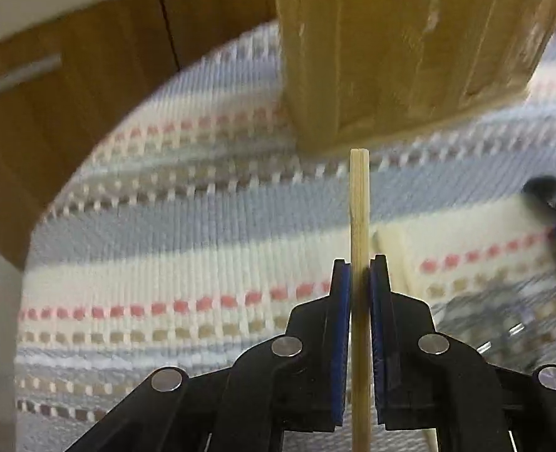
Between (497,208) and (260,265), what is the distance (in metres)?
0.137

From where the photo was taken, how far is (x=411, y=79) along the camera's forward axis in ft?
0.602

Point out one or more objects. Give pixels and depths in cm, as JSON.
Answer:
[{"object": "woven basket", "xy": [425, 25], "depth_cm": 15.3}, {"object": "single chopstick", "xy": [360, 213], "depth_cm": 13.0}, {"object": "striped mat", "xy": [187, 263], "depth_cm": 20.2}]

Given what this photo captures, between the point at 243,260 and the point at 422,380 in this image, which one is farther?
the point at 243,260

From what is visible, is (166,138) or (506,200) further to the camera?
(166,138)

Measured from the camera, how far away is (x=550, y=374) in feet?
0.190

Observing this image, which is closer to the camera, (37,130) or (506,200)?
(506,200)

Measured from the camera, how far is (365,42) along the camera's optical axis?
157mm

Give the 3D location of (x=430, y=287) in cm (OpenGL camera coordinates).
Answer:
(7.4, -3.2, -18.0)

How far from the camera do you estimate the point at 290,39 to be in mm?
176

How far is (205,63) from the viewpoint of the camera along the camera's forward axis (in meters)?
0.282

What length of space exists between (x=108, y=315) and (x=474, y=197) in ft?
0.708

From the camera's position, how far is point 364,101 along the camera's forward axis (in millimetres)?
192

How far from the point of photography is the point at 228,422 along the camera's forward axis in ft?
0.199

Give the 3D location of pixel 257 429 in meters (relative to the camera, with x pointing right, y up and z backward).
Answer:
(-0.005, -0.034, -0.059)

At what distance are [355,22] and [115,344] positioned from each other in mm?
195

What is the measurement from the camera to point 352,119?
7.96 inches

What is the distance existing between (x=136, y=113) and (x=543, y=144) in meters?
0.292
